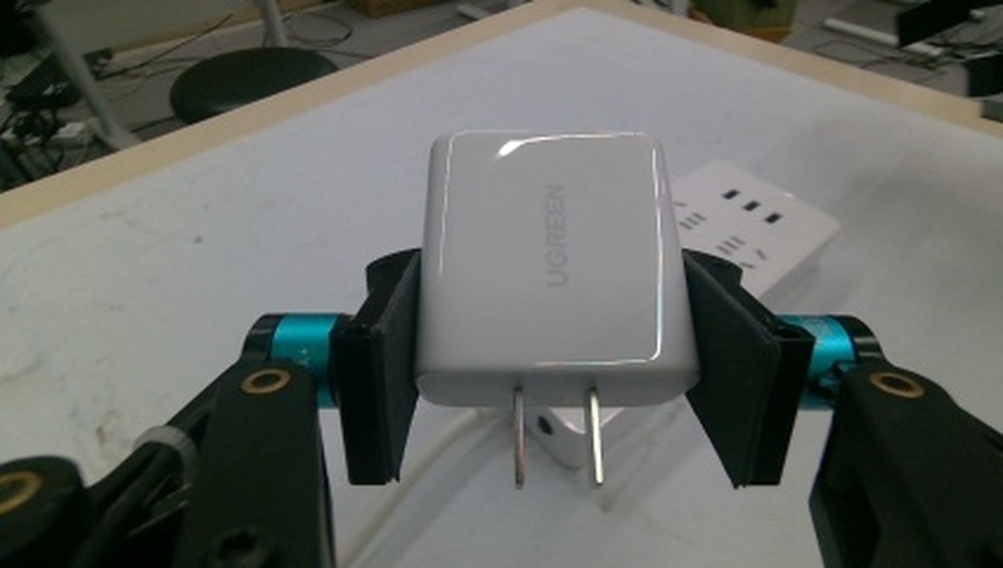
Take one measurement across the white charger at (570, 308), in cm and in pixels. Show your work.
True size ≈ 4.2 cm
Opposite edges: (419, 308), (687, 308)
Size in the image = 687 − 419 = 268 px
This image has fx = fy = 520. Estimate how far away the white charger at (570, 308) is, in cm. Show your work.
Depth = focal length × true size / size in the image = 520 × 4.2 / 268 = 8.1 cm
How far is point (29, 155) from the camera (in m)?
1.407
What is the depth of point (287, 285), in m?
0.286
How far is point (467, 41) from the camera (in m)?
0.538
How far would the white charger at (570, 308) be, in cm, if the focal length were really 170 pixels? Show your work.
Depth = focal length × true size / size in the image = 170 × 4.2 / 268 = 2.7 cm
